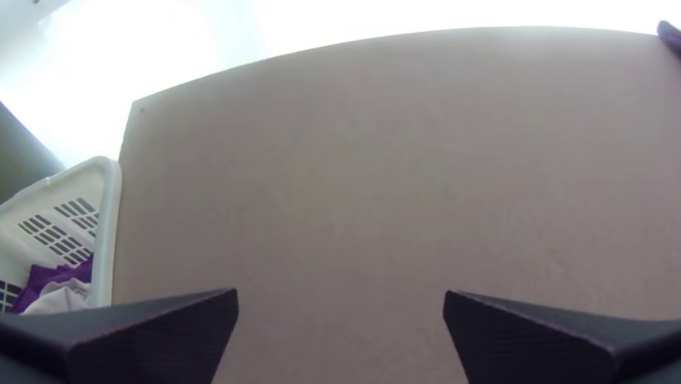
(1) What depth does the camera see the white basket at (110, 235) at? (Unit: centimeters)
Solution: Maybe 31.0 cm.
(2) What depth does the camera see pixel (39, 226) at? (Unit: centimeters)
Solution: Maybe 40.8 cm.
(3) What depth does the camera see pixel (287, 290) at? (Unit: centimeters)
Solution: Maybe 27.5 cm.
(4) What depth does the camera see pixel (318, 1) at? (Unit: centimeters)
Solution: Maybe 48.5 cm.
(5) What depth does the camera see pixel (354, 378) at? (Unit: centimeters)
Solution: Maybe 23.5 cm.
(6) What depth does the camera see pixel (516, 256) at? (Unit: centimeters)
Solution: Maybe 26.5 cm.
